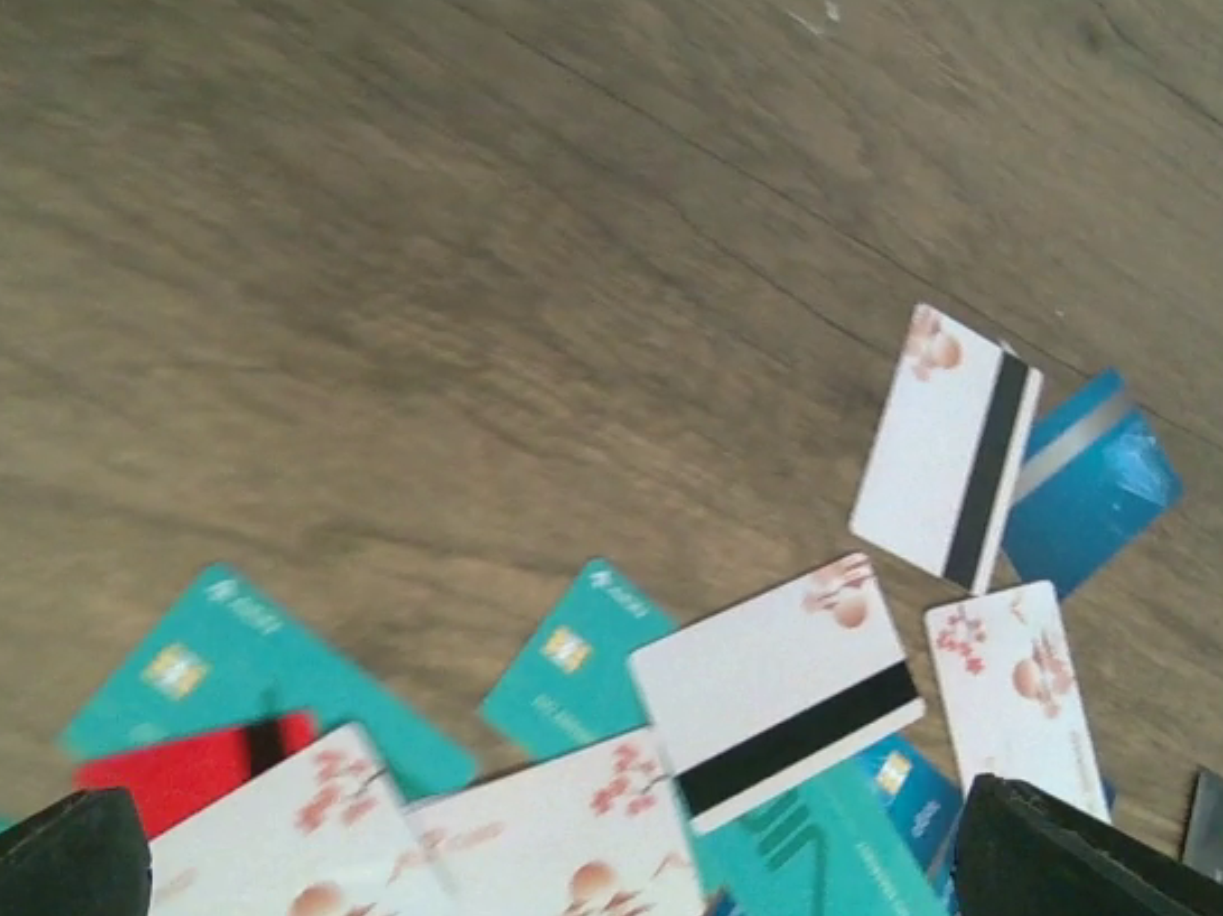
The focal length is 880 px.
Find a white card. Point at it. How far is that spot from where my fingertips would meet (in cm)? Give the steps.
Where the fingertips would meet: pixel (552, 835), depth ≈ 9.5 cm
White card: pixel (789, 681), depth ≈ 25.7 cm
Forward = object depth - fingertip depth = 25.7 - 9.5 = 16.2 cm
Right of the fingertips ≈ 7.1 cm
Down from the fingertips ≈ 1.4 cm
Distance = √(forward² + right² + down²) = √(16.2² + 7.1² + 1.4²) = 17.7 cm
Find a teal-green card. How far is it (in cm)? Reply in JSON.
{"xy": [227, 659], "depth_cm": 21.3}
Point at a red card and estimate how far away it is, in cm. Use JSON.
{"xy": [171, 778], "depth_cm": 20.5}
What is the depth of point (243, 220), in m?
0.228
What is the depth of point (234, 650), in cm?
21.4
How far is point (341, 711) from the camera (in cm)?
21.9
